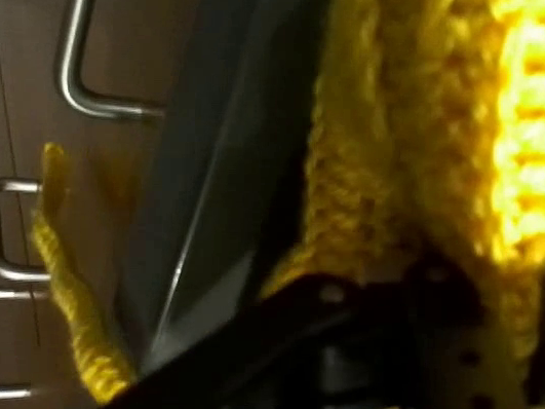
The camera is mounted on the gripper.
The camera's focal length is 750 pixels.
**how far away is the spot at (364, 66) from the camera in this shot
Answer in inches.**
It's 5.3 inches away.

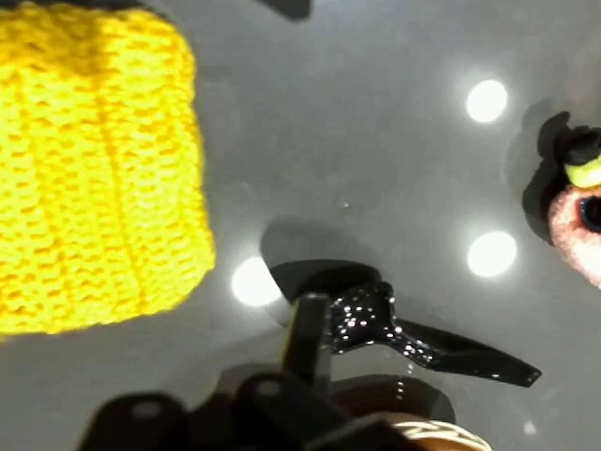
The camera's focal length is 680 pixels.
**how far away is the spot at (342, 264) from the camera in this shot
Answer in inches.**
It's 14.7 inches away.

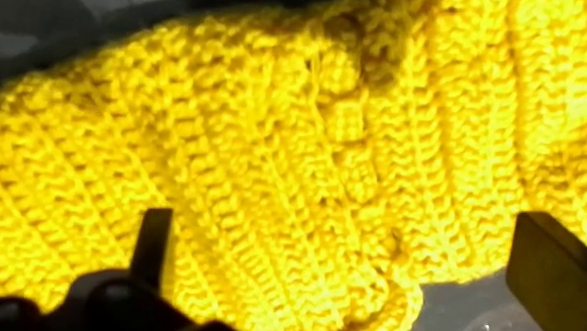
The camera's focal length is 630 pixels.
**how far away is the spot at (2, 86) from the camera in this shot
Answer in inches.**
It's 8.0 inches away.

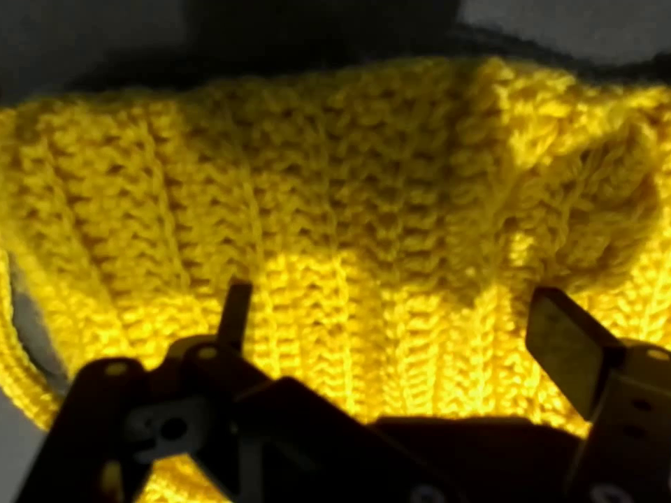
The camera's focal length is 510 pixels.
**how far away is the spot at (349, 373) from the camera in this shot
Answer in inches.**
It's 6.8 inches away.

